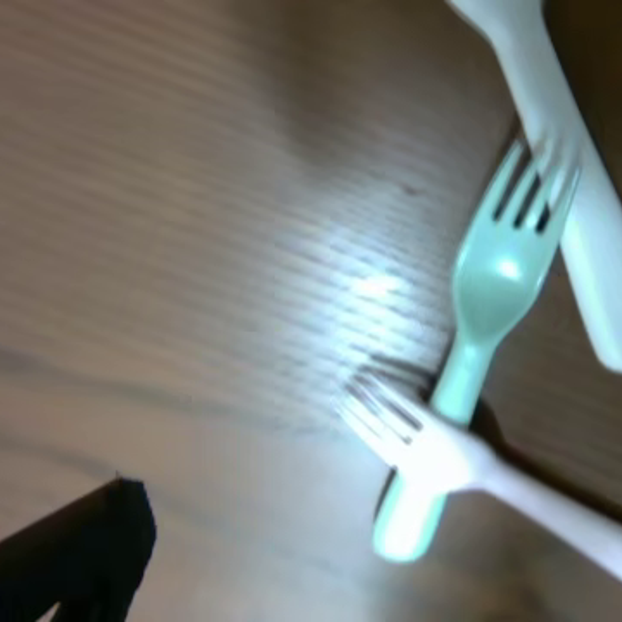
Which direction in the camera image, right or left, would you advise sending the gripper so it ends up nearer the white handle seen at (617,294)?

right

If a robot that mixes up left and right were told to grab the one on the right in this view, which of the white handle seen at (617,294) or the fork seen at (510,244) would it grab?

the fork

